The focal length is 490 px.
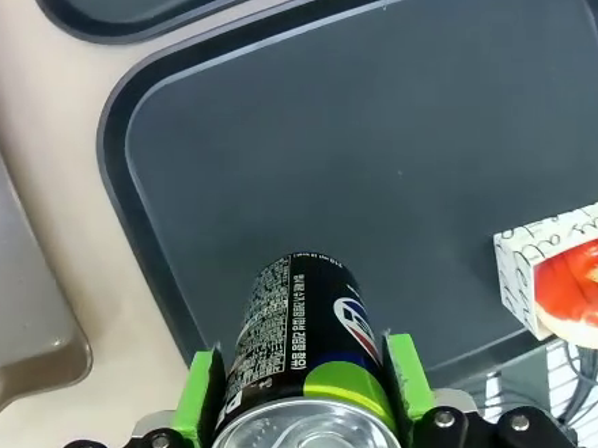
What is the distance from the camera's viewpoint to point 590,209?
30.0 centimetres

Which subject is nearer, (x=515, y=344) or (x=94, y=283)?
(x=94, y=283)

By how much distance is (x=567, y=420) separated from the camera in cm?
53.7

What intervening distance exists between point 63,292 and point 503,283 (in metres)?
0.293

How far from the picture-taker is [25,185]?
0.281m

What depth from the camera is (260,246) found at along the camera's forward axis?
0.983ft

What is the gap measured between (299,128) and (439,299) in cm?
14.5

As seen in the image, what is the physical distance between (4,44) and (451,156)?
28.9cm

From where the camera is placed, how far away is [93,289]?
0.302 metres

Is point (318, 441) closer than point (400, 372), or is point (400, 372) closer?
point (318, 441)

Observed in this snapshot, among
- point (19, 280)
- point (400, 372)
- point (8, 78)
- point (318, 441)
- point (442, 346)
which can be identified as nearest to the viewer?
point (318, 441)

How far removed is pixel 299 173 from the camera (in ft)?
0.950

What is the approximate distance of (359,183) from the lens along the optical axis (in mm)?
293

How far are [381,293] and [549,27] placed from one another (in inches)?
8.16

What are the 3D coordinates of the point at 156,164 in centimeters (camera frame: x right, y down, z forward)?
(-8.4, -3.5, 28.3)

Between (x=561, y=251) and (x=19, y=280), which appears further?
(x=19, y=280)

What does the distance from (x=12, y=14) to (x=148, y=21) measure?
9.2 centimetres

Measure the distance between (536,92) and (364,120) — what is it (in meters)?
0.116

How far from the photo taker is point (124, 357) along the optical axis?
1.040ft

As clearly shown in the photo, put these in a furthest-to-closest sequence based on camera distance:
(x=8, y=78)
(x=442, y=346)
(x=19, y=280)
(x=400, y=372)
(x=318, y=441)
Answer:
(x=442, y=346)
(x=19, y=280)
(x=8, y=78)
(x=400, y=372)
(x=318, y=441)

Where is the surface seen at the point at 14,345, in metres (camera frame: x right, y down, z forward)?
(-0.203, 0.089, 0.306)

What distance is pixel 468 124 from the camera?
28.8cm

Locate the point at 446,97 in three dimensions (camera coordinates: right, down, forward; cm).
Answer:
(9.0, -7.6, 28.3)
